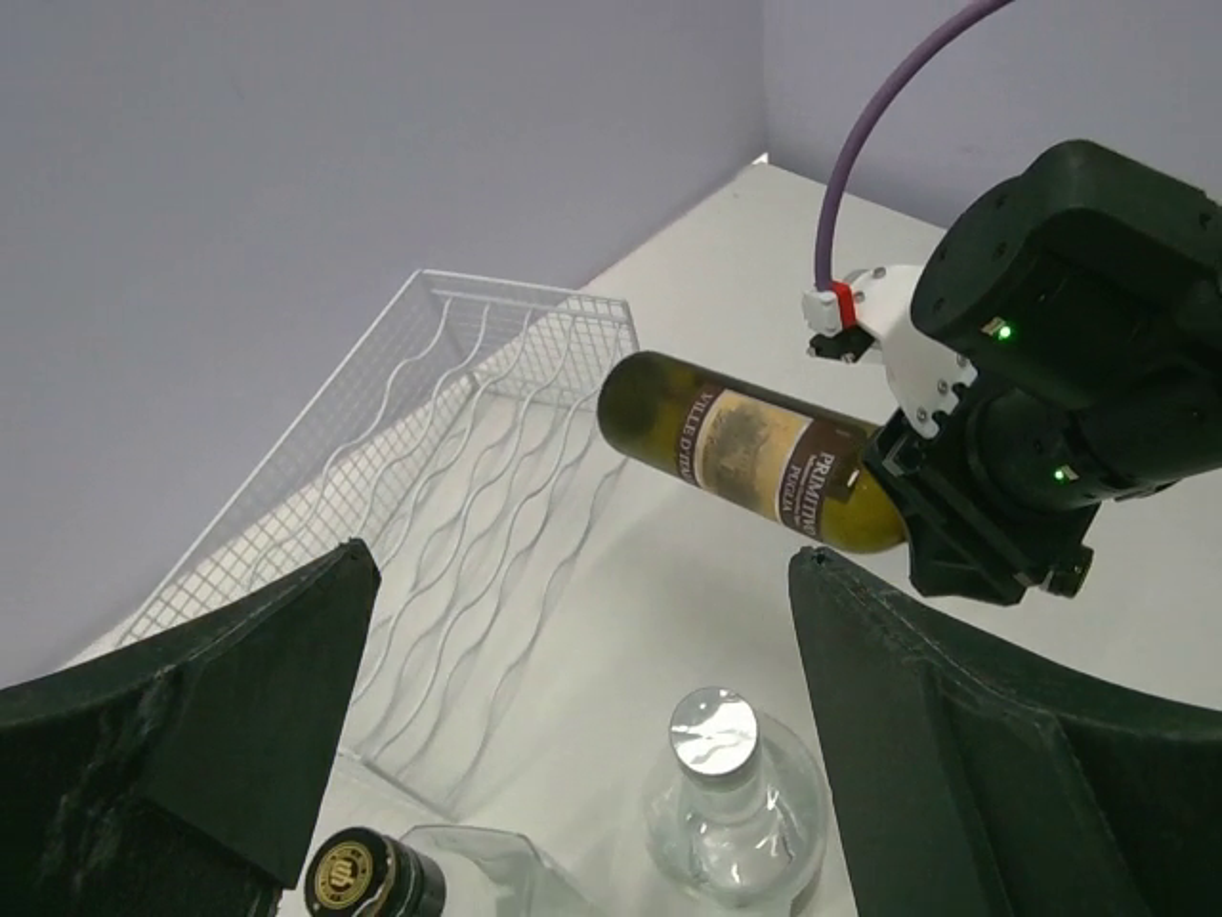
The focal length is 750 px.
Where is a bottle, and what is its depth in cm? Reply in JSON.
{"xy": [774, 453], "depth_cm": 40.6}
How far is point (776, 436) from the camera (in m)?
0.41
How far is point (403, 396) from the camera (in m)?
0.73
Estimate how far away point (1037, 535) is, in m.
0.32
